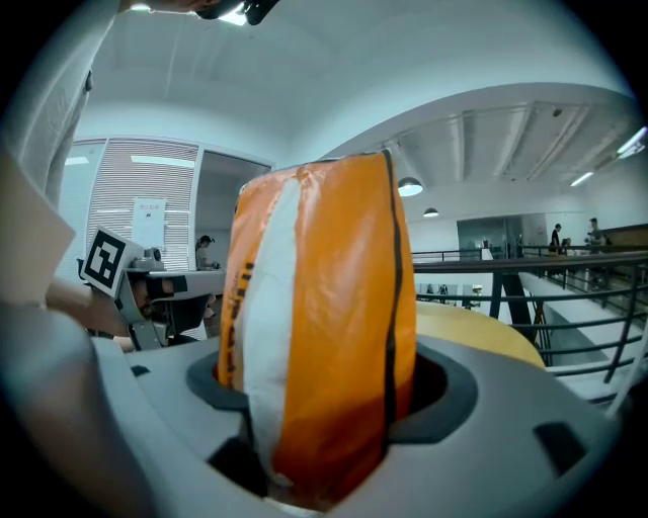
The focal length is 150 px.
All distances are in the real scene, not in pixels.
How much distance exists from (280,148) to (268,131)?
0.303 meters

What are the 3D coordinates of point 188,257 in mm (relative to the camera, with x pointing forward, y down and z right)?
(1136, 12, -1244)

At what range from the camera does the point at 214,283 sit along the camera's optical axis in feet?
0.537

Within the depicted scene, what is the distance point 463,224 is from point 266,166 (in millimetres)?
5563

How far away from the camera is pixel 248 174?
188.0 cm

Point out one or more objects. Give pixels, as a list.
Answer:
- orange-and-white plastic packet [319, 305]

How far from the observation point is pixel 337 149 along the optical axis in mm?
1281

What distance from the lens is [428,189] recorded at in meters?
4.326

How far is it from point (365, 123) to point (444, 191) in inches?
186.22

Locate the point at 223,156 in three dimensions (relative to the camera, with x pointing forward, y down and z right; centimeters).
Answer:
(138.5, -115.4, -116.1)

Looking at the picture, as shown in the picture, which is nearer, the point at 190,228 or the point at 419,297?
the point at 419,297

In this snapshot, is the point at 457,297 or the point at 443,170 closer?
the point at 457,297

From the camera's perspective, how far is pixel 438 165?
3.203m

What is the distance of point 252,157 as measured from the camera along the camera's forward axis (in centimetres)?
156.0

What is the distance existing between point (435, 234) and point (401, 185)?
3.457 metres

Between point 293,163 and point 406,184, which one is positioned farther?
point 406,184

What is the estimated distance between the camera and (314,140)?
150.3 cm

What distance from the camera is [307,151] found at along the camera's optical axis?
1588 mm
